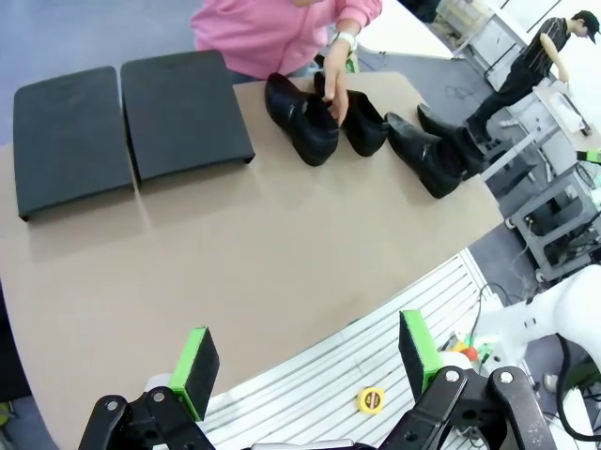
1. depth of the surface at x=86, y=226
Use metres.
Its depth is about 0.515 m.
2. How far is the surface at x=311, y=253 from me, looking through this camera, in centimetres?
About 64.2 cm.
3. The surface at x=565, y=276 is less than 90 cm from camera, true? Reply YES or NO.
NO
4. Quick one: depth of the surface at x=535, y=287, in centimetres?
Roughly 215.5 cm from the viewpoint.
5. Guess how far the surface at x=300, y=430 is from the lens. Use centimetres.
Approximately 61.7 cm.
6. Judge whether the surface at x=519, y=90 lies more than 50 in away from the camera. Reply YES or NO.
YES
